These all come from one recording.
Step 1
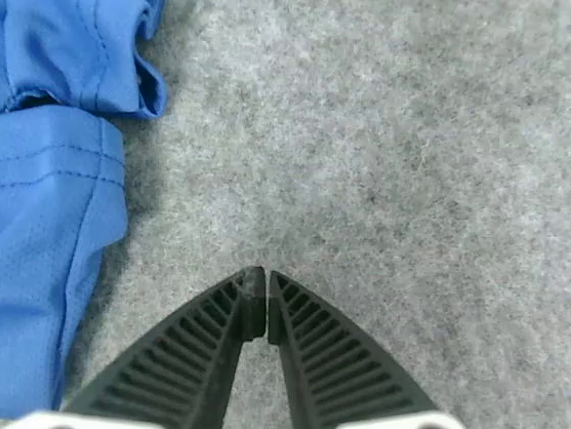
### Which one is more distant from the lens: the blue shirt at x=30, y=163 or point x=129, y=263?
Point x=129, y=263.

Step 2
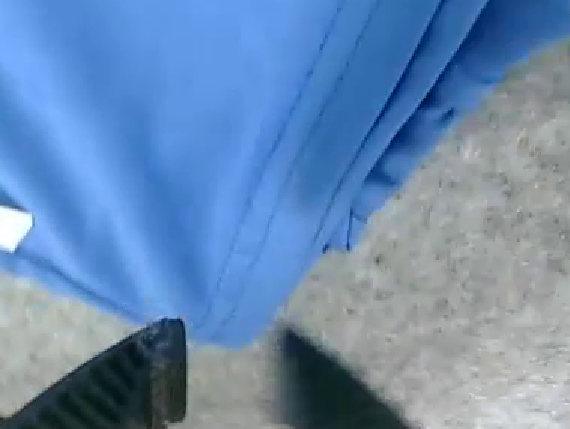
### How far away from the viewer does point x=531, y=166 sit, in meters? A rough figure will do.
0.17 m.

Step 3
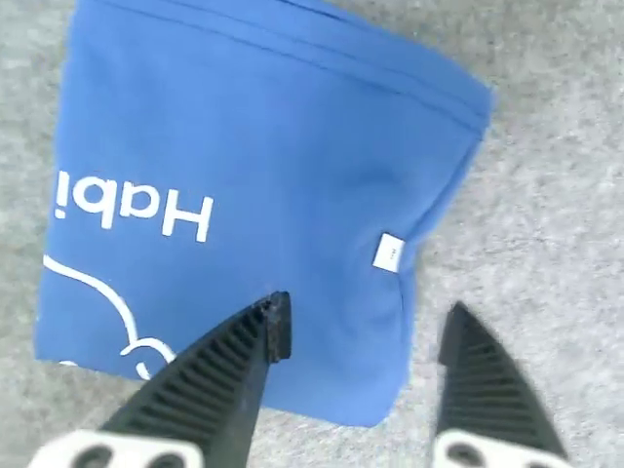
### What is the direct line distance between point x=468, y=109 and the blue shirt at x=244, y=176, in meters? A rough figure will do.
0.09 m.

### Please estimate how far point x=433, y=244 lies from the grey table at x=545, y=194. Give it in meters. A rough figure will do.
0.06 m.

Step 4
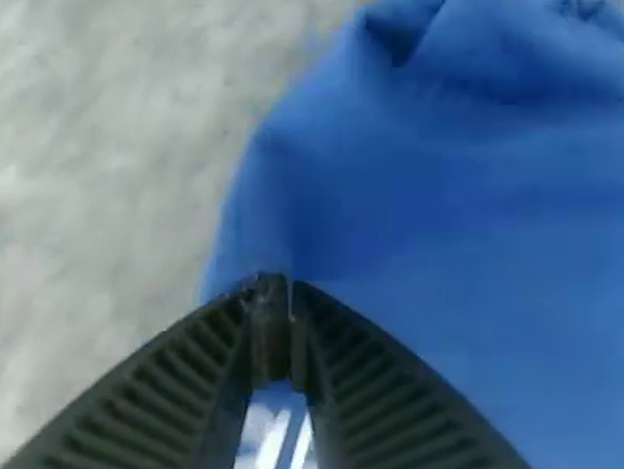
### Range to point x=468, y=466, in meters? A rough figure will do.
0.09 m.

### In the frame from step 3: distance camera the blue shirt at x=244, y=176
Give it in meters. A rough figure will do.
0.17 m.

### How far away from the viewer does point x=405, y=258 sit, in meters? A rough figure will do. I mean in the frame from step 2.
0.19 m.

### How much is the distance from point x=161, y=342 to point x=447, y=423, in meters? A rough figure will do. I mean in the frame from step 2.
0.14 m.

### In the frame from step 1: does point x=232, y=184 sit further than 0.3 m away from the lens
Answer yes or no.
No.

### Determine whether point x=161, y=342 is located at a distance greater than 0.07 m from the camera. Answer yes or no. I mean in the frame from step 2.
Yes.

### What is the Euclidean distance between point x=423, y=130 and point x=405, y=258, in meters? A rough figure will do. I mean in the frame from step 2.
0.06 m.

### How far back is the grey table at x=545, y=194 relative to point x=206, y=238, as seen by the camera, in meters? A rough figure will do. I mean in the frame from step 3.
0.03 m.

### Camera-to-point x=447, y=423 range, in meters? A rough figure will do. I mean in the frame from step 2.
0.23 m.

